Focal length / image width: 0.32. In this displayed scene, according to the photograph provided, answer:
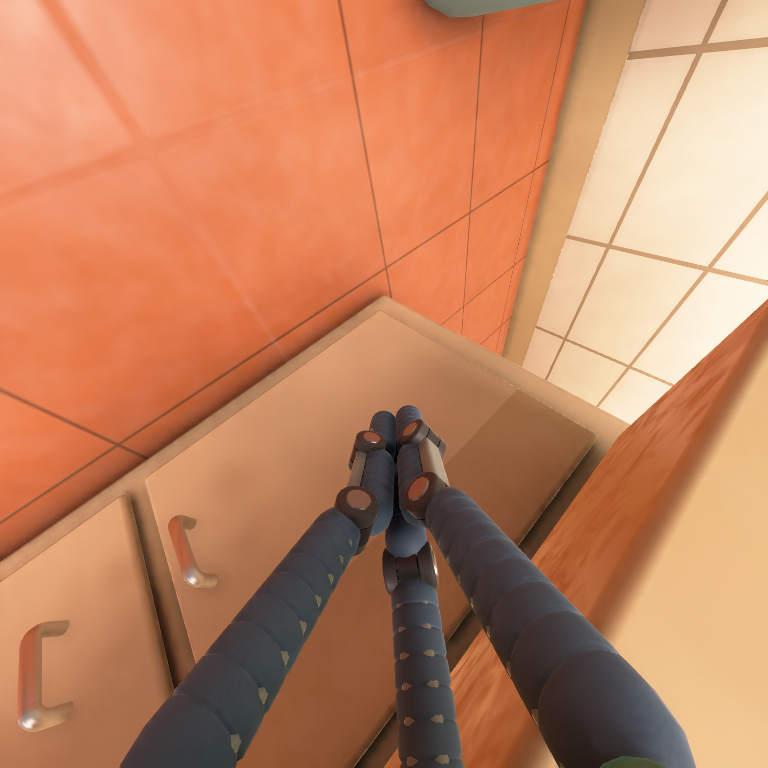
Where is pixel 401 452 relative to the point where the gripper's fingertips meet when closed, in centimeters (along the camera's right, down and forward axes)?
(-0.1, 0.1, -4.2)

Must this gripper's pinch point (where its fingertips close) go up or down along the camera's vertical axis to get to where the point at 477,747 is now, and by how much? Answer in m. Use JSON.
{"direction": "down", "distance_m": 0.110}

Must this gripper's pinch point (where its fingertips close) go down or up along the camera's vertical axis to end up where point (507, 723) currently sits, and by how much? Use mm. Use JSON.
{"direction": "down", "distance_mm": 92}

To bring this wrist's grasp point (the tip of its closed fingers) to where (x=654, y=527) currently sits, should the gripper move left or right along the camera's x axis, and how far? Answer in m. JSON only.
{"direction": "right", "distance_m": 0.100}

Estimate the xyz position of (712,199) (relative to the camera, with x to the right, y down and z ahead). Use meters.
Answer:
(0.781, -0.439, 0.663)

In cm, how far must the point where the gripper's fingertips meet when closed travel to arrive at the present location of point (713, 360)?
22.9

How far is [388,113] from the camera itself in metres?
0.463

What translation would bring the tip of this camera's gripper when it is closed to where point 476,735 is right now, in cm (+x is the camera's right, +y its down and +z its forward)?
(3.0, 11.5, -5.0)

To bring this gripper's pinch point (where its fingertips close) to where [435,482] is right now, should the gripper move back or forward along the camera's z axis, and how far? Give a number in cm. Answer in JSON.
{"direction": "back", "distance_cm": 7.7}

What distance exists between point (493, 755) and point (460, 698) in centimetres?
10.0

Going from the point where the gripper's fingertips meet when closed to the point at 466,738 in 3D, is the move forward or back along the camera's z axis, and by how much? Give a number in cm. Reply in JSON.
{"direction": "back", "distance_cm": 4.4}

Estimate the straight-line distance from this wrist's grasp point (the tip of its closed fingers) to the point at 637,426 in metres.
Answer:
0.264

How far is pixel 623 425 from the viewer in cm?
38.6

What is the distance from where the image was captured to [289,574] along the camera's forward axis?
0.066m

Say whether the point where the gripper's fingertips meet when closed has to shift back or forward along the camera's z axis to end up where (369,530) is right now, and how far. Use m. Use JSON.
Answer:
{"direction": "back", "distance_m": 0.073}

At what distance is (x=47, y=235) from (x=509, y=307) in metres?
1.333

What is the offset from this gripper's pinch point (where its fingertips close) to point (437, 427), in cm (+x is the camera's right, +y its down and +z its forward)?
(7.1, 3.5, 24.7)

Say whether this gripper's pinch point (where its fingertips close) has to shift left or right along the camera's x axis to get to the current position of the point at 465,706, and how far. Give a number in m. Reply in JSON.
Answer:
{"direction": "right", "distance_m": 0.036}

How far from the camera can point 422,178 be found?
57.6cm
